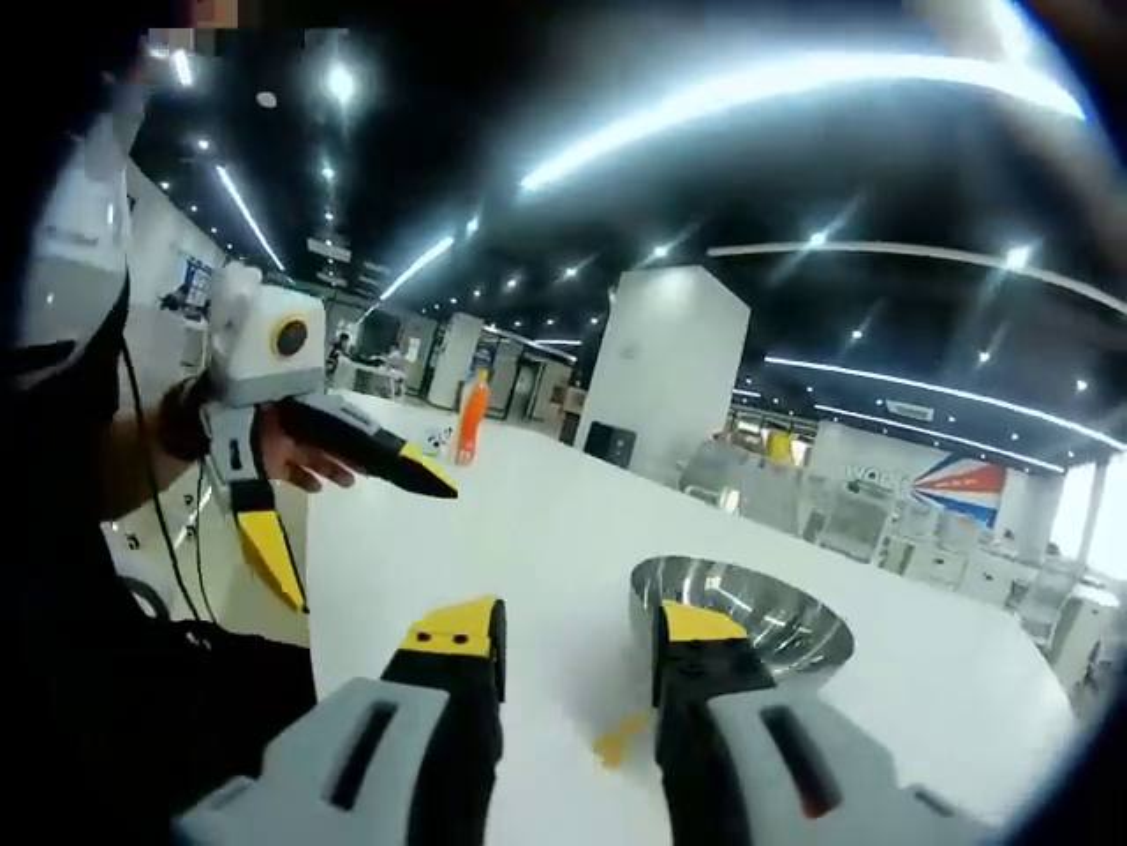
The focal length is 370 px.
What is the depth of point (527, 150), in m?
2.454
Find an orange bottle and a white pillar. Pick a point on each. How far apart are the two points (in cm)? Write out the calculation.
Orange bottle: pixel (476, 406), depth ≈ 83.2 cm
White pillar: pixel (671, 351), depth ≈ 323.3 cm
Gap in the image plane ≈ 123.5 cm
Depth gap = 323.3 - 83.2 = 240.1 cm
Distance = sqrt(gap in the image plane^2 + depth gap^2) = sqrt(123.5^2 + 240.1^2) = 270.0 cm
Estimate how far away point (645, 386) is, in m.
3.358
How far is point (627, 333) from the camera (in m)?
3.653
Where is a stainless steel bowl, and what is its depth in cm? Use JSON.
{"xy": [800, 638], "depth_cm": 25.5}
